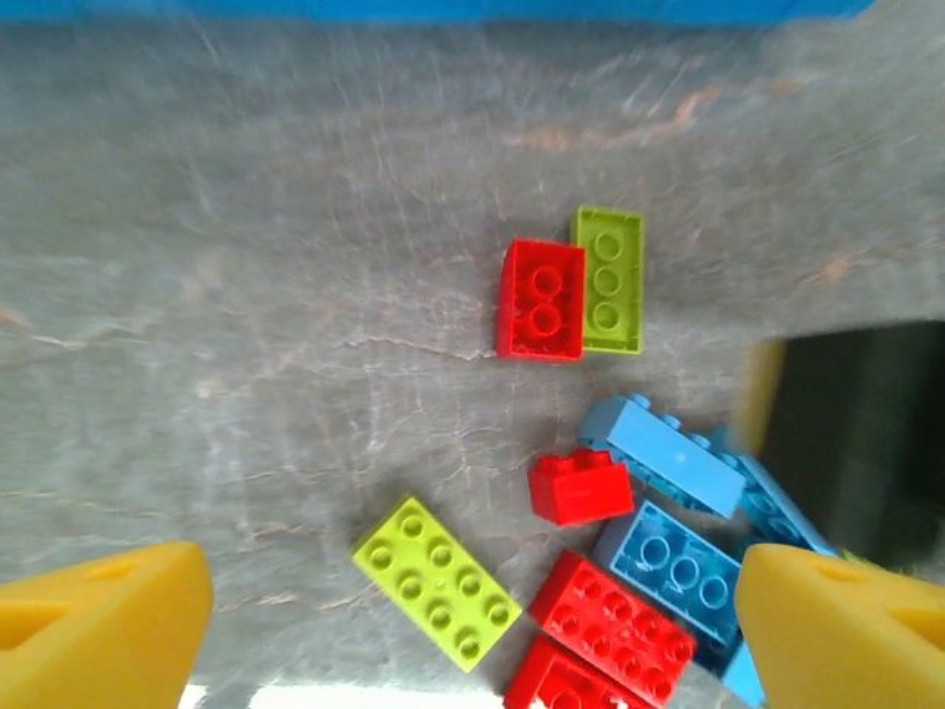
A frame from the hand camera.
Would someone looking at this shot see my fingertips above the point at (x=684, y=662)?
Yes.
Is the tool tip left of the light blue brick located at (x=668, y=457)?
Yes.
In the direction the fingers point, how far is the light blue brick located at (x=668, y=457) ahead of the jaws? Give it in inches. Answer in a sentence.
The light blue brick located at (x=668, y=457) lies ahead of the gripper tips, along the gripper axis, by 4.9 in.
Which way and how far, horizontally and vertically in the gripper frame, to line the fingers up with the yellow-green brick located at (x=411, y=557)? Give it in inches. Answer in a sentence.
The sideways and vertical offset from the gripper's axis to the yellow-green brick located at (x=411, y=557) is 0.9 in left and 3.6 in down.
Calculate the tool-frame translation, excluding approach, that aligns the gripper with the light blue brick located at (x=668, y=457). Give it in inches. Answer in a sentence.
The sideways and vertical offset from the gripper's axis to the light blue brick located at (x=668, y=457) is 3.1 in right and 2.6 in down.
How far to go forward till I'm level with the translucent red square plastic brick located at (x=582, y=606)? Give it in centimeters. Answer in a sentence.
Only counting the approach direction, the translucent red square plastic brick located at (x=582, y=606) is forward of the fingertip plane by 9.7 cm.
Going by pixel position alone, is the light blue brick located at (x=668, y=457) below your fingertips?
No.
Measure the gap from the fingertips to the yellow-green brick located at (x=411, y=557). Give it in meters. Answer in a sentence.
From the fingertips, the distance to the yellow-green brick located at (x=411, y=557) comes to 0.134 m.
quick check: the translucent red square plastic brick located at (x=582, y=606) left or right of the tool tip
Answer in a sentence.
Horizontally, the translucent red square plastic brick located at (x=582, y=606) is offset from the gripper to the right.
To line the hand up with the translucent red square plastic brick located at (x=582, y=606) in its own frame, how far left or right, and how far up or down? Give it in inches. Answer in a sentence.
Aligning the claw with the translucent red square plastic brick located at (x=582, y=606) in the tool frame takes 1.8 in right and 4.7 in down.
